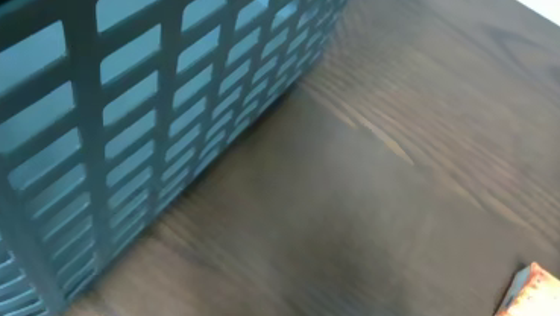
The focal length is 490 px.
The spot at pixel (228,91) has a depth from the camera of 276 millimetres.
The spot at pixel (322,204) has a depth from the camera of 387 millimetres.
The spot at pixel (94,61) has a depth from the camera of 149 millimetres.
